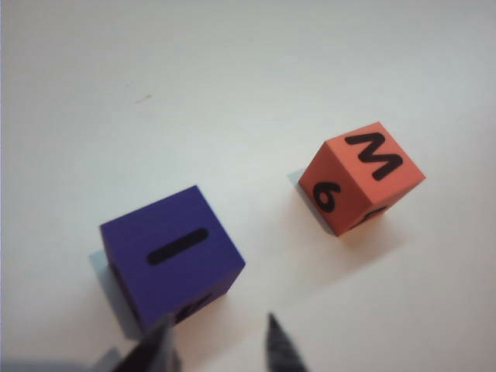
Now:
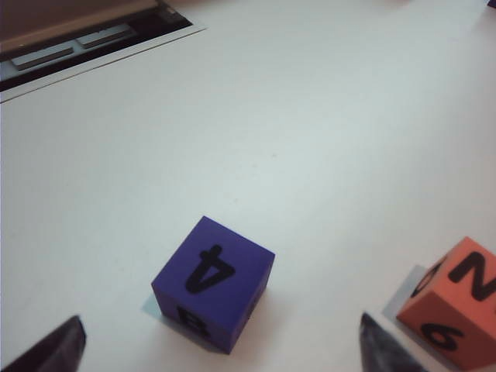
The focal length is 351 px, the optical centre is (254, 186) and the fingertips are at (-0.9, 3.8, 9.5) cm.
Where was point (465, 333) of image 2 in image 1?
[341, 187]
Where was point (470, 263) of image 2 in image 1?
[369, 137]
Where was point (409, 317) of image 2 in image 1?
[307, 180]
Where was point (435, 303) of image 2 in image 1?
[325, 156]
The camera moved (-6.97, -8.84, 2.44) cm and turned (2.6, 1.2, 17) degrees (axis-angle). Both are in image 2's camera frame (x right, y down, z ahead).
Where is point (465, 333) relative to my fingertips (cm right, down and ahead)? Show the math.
In image 1: (341, 187)
Lens distortion: small
With the camera's turn undone = (341, 187) rotated by (-2.6, -1.2, -17) degrees = (332, 178)
Shift in y = 178 − 333 = -155 px
Pixels from centre = 178 − 186 = -8 px
Depth = (focal length × move down − pixels from centre × move ahead) ÷ shift = (351 × (-8.84) − (-8) × 2.44) ÷ (-155) = (-3102.84 − (-19.52)) ÷ (-155) = -3083.32 ÷ (-155) = 19.9 cm
Right of the camera = (x − centre x) × depth ÷ focal length = (465 − 254) × 19.9 ÷ 351 = 12.0 cm
Down from the camera = (y − centre y) × depth ÷ focal length = (333 − 186) × 19.9 ÷ 351 = 8.3 cm
From the fingertips = (right, down, depth) − fingertips = (12.0, 8.3, 19.9) − (-0.9, 3.8, 9.5) = (12.9, 4.5, 10.4) cm
Would the fingertips close on that exact spot? no
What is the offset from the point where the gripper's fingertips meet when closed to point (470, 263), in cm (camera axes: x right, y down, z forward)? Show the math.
In image 1: (369, 137)
Lens distortion: small
With the camera's turn undone = (369, 137) rotated by (-2.6, -1.2, -17) degrees = (344, 123)
Shift in y = 123 − 263 = -140 px
Pixels from centre = 123 − 186 = -63 px
Depth = (focal length × move down − pixels from centre × move ahead) ÷ shift = (351 × (-8.84) − (-63) × 2.44) ÷ (-140) = (-3102.84 − (-153.72)) ÷ (-140) = -2949.12 ÷ (-140) = 21.1 cm
Right of the camera ≈ 12.9 cm
Down from the camera ≈ 4.5 cm
From the fingertips = (right, down, depth) − fingertips = (12.9, 4.5, 21.1) − (-0.9, 3.8, 9.5) = (13.8, 0.7, 11.6) cm
Would the fingertips close on that exact spot? no
